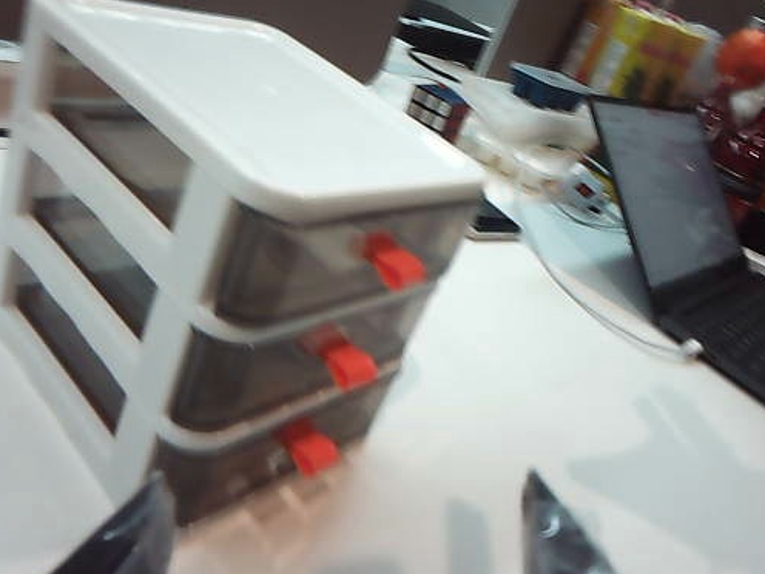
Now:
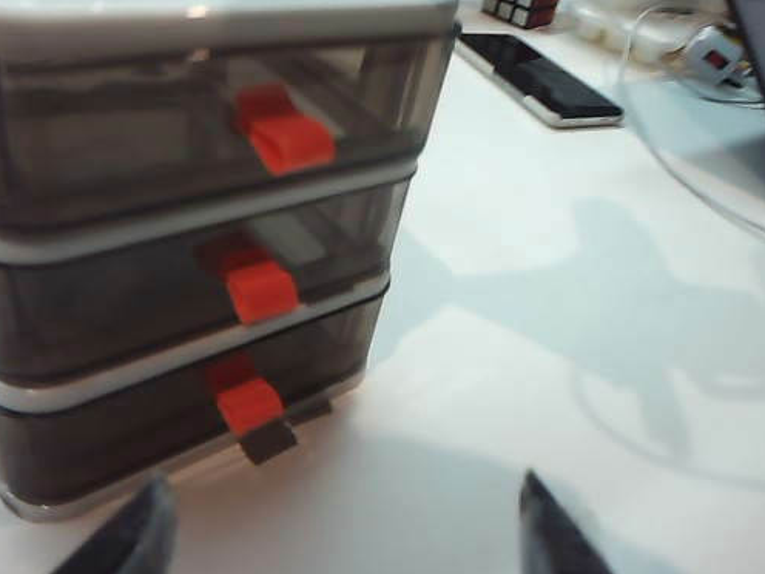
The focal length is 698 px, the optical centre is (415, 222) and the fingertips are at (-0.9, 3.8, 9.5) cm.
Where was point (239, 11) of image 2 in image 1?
[392, 189]
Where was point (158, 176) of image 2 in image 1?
[321, 287]
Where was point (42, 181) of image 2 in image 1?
[266, 289]
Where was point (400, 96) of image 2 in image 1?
[432, 234]
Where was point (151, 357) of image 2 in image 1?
[269, 414]
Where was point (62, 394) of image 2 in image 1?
[216, 438]
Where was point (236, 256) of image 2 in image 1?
[333, 341]
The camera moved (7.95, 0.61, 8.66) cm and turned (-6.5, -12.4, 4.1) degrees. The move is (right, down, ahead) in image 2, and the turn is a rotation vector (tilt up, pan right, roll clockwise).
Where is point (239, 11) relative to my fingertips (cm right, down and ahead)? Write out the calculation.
In image 1: (392, 189)
Lens distortion: small
Corrected for the turn = (392, 189) rotated by (6.5, 12.4, -4.1) degrees = (540, 104)
Shift in x = 540 − 239 = 301 px
Pixels from centre = 540 − 415 = 125 px
Depth = (focal length × move right − pixels from centre × move ahead) / shift = (698 × 7.95 − 125 × 8.66) / 301 = (5549.1 − 1082.5) / 301 = 4466.6 / 301 = 14.8 cm
Right of the camera = (x − centre x) × depth / focal length = (239 − 415) × 14.8 / 698 = -3.7 cm
Down from the camera = (y − centre y) × depth / focal length = (11 − 222) × 14.8 / 698 = -4.5 cm
From the fingertips = (right, down, depth) − fingertips = (-3.7, -4.5, 14.8) − (-0.9, 3.8, 9.5) = (-2.8, -8.3, 5.3) cm
Between the fingers? no
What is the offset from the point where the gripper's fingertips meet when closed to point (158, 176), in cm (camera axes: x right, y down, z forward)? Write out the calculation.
In image 1: (321, 287)
Lens distortion: small
Corrected for the turn = (321, 287) rotated by (6.5, 12.4, -4.1) degrees = (475, 208)
Shift in x = 475 − 158 = 317 px
Pixels from centre = 475 − 415 = 60 px
Depth = (focal length × move right − pixels from centre × move ahead) / shift = (698 × 7.95 − 60 × 8.66) / 317 = (5549.1 − 519.6) / 317 = 5029.5 / 317 = 15.9 cm
Right of the camera = (x − centre x) × depth / focal length = (158 − 415) × 15.9 / 698 = -5.9 cm
Down from the camera = (y − centre y) × depth / focal length = (176 − 222) × 15.9 / 698 = -1.0 cm
From the fingertips = (right, down, depth) − fingertips = (-5.9, -1.0, 15.9) − (-0.9, 3.8, 9.5) = (-5.0, -4.8, 6.4) cm
Between the fingers? no
